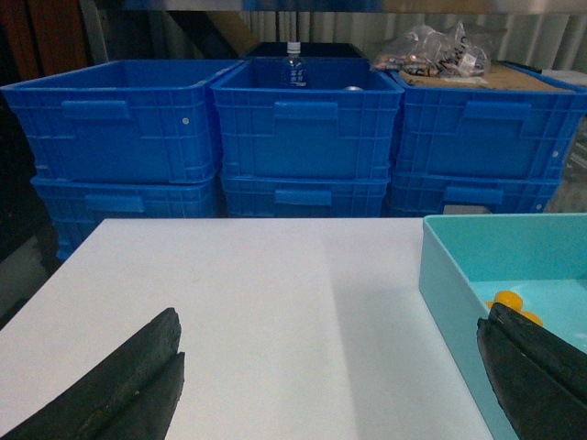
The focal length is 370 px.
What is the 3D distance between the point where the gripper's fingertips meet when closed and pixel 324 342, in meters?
0.33

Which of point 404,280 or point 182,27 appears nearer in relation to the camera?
point 404,280

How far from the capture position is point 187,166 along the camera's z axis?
0.62 m

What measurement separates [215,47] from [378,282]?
115.4cm

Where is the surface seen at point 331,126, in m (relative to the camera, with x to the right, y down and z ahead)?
(0.047, -0.174, 0.617)

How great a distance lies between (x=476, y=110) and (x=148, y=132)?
534 mm

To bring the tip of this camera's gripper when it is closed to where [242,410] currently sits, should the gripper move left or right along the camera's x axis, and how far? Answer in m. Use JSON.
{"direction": "left", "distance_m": 0.064}

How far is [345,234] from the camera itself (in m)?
0.61

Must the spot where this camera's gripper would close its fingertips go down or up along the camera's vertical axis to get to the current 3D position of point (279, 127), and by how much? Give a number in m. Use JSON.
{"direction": "up", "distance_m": 0.195}

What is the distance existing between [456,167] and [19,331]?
2.282 ft

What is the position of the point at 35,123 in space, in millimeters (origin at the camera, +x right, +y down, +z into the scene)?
(-422, -172, 591)

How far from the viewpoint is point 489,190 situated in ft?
2.28

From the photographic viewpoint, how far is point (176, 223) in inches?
24.93

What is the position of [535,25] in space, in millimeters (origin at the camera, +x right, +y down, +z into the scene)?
(1156, -1036, 1874)

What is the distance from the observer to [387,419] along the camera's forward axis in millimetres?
336

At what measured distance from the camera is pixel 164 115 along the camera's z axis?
0.58 m

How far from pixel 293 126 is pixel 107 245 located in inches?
13.65

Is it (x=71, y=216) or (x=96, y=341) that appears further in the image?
(x=71, y=216)

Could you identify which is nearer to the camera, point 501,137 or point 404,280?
point 404,280

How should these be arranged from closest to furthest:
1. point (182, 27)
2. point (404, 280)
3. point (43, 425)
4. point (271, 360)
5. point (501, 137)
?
point (43, 425) → point (271, 360) → point (404, 280) → point (501, 137) → point (182, 27)

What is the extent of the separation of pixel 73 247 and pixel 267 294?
0.45 meters

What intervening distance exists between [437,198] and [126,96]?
562mm

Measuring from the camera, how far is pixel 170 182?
0.64 metres

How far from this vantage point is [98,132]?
0.59m

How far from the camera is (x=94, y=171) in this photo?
0.63m

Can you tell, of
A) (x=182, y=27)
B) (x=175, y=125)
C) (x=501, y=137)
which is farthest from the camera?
(x=182, y=27)

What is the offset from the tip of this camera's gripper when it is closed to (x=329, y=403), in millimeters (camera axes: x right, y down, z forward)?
(16, 138, 249)
